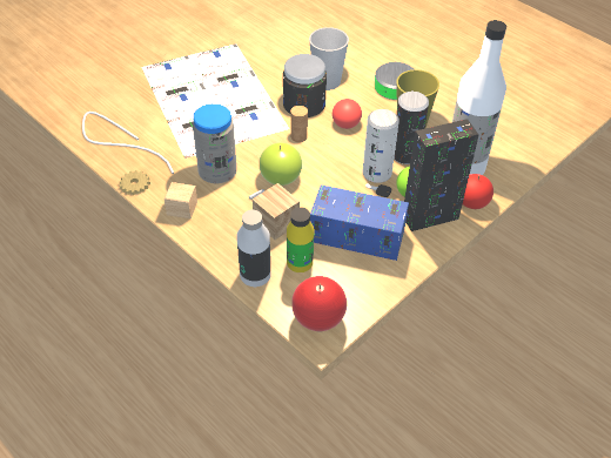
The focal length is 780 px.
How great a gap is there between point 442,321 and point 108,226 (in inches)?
36.84

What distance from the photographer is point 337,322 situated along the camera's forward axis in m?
1.17

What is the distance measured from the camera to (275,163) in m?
1.35

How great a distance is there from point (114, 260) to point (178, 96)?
0.67 metres

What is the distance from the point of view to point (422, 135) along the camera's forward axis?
1.20m

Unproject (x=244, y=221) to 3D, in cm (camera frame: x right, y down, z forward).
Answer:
(-9.0, -1.1, 115.9)

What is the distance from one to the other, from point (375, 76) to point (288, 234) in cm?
49.2

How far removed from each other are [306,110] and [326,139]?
7.5cm

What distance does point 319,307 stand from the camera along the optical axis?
45.05 inches

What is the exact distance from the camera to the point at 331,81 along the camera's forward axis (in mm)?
1560

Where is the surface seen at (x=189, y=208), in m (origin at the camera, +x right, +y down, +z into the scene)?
(-0.196, -0.035, 1.327)

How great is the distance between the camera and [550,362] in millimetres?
1886

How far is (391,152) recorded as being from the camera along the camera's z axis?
1.36m

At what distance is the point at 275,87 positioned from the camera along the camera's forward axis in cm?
158.3

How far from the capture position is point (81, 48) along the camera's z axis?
1662mm

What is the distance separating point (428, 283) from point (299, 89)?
44.7cm

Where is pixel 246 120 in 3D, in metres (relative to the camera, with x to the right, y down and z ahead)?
(-0.115, -0.211, 1.516)
